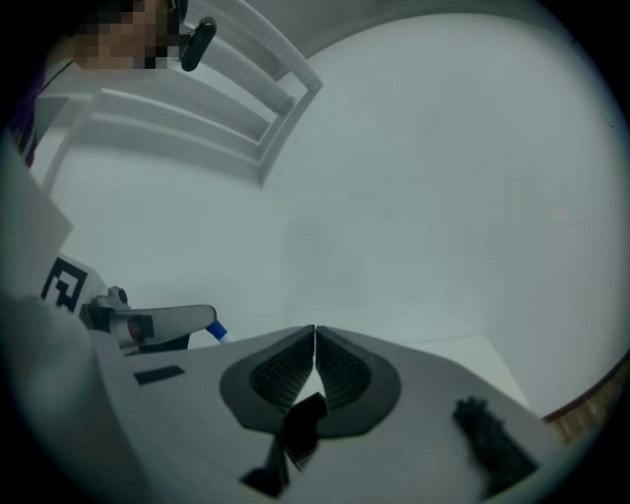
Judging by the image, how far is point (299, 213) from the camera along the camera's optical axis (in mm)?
641

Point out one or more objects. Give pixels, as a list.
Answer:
- holder (305, 416)

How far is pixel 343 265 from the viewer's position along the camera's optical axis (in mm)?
531

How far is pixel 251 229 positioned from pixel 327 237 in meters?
0.384

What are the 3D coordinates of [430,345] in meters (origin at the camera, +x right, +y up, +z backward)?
(0.352, -0.289, -0.343)

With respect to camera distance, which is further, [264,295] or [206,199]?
[264,295]

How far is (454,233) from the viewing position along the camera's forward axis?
332 millimetres

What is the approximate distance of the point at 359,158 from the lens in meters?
0.482

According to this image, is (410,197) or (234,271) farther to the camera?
(234,271)

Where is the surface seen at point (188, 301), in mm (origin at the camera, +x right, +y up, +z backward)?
(-431, -172, -398)

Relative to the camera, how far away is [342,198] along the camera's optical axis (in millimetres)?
527

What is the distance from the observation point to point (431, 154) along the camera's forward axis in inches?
13.72

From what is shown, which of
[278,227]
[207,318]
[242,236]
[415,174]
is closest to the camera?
[207,318]

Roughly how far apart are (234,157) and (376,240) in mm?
833

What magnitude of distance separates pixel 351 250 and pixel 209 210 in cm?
59.4

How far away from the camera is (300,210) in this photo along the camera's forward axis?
637 millimetres

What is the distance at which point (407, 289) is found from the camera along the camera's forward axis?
16.13 inches

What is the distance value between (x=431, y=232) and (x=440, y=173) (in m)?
0.187
